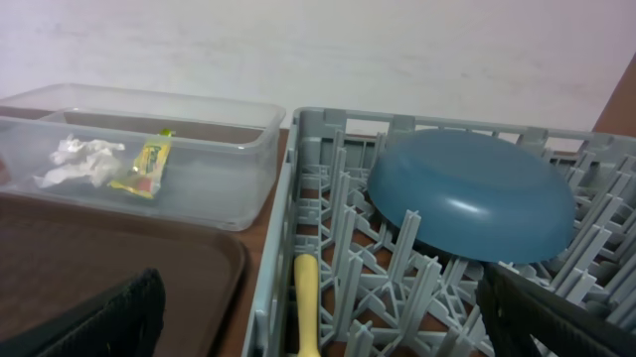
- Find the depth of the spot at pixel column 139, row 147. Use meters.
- It's about 0.313 meters away.
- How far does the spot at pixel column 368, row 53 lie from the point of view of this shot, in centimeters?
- Somewhere near 54.7 centimeters.
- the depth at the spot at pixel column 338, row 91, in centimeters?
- The spot at pixel column 338, row 91 sits about 58.0 centimeters away.
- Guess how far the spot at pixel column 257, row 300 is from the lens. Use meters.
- I'd estimate 0.166 meters.
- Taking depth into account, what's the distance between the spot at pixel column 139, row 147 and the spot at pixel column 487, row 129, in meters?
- roughly 0.439 meters
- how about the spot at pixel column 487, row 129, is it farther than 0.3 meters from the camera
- Yep
